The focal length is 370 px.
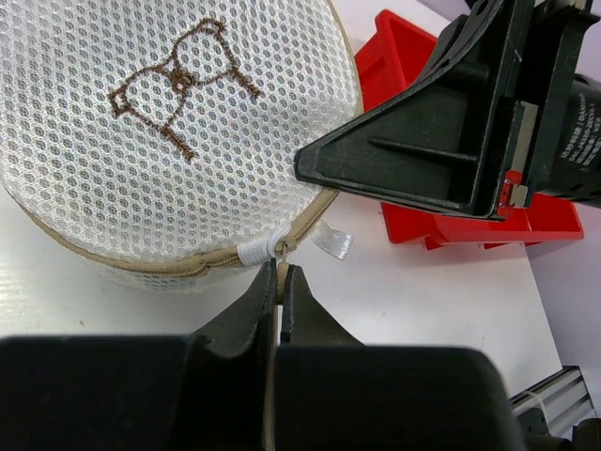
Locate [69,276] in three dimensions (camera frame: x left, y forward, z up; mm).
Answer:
(151, 239, -32)

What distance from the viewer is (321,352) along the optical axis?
33mm

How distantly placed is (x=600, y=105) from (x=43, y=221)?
0.23 meters

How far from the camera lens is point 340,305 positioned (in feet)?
1.20

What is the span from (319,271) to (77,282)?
0.680ft

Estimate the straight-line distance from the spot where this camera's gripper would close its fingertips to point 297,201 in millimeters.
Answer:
29

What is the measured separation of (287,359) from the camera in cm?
3.3

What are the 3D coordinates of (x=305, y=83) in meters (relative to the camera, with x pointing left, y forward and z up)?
(-0.003, 0.154, 0.061)

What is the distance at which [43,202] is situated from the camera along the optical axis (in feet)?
0.41

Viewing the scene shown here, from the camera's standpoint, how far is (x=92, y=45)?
0.13 m

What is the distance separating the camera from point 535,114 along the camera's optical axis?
0.15 m

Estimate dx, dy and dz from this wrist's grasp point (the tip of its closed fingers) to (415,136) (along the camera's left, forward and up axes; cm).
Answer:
(-5.9, 1.7, 5.9)

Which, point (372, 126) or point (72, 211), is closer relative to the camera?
point (72, 211)

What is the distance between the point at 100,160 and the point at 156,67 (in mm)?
40

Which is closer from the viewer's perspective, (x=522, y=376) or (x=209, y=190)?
(x=209, y=190)

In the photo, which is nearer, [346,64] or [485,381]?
[485,381]

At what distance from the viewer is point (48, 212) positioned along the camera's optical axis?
0.13 metres

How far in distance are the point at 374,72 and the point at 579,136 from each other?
329 mm

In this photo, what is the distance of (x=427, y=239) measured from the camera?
463 millimetres

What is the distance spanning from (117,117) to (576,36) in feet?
0.60

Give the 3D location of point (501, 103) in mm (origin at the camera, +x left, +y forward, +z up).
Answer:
(-86, 154, 52)

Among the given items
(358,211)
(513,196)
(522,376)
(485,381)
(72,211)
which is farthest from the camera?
(522,376)

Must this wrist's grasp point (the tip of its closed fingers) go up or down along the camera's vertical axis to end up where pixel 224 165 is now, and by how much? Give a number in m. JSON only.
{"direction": "up", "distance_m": 0.042}

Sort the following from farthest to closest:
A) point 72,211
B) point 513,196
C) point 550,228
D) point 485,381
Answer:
point 550,228 → point 513,196 → point 72,211 → point 485,381

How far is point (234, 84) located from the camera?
0.14 meters

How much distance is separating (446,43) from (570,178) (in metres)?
0.09

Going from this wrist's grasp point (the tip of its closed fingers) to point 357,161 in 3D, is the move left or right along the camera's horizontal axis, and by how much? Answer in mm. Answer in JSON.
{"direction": "right", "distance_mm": 32}
